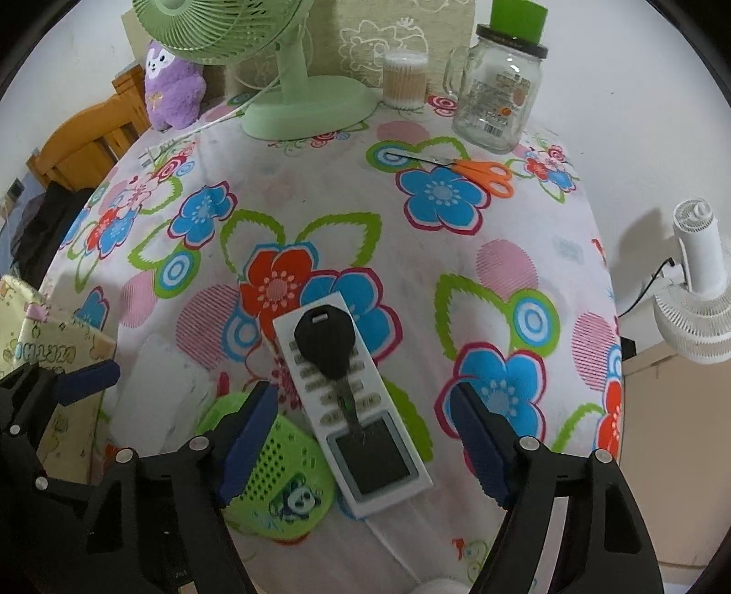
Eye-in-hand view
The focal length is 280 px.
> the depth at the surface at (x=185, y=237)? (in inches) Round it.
8 inches
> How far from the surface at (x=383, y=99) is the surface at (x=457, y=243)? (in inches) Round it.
10 inches
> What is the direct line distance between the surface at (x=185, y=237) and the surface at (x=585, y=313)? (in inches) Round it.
14 inches
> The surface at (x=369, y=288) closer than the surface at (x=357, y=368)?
no
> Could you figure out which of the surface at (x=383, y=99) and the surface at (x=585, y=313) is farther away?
the surface at (x=383, y=99)
